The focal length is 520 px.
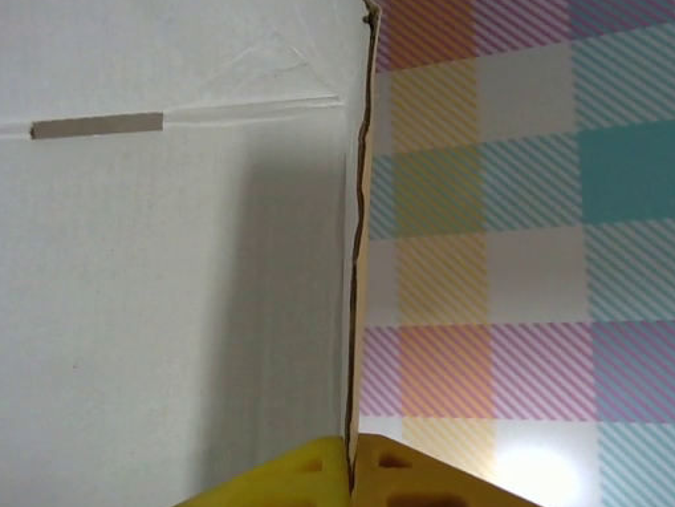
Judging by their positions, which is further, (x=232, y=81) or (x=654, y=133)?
(x=654, y=133)

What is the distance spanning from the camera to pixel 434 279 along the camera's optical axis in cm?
50.6

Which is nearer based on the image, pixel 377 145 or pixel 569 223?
pixel 569 223

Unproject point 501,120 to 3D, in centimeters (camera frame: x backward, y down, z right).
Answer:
(-50.2, -12.8, 15.8)

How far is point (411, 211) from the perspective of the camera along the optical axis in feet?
1.706

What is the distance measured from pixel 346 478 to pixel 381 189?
469 mm

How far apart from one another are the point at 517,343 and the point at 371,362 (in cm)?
14.1

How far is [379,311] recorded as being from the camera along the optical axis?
51.9cm

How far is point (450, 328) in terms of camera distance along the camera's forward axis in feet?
1.628

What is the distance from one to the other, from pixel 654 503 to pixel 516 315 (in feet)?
0.630

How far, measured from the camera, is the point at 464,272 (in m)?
0.498

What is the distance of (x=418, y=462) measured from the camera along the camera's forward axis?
0.079m

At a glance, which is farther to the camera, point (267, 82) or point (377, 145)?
point (377, 145)

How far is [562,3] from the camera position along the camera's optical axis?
1.627 feet

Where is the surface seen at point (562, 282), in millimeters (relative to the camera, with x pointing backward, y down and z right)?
(-469, 26, 205)

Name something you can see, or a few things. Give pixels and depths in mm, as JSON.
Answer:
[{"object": "plaid wall", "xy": [561, 217], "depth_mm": 476}]

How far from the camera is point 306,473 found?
0.250 ft

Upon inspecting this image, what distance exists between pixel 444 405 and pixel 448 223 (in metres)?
0.174
